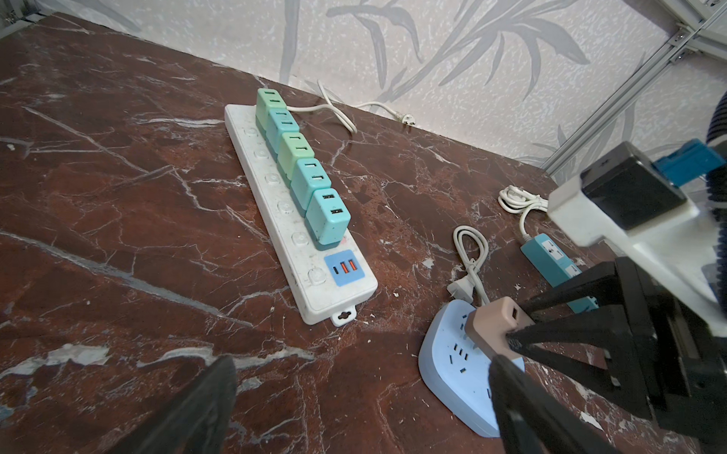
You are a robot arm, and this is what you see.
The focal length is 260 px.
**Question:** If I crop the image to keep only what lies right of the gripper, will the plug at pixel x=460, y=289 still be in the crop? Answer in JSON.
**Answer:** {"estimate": "yes"}

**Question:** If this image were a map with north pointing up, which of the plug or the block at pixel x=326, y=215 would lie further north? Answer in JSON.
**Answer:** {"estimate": "the block"}

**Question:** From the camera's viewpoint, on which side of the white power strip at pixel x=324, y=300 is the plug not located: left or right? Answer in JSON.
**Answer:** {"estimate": "left"}

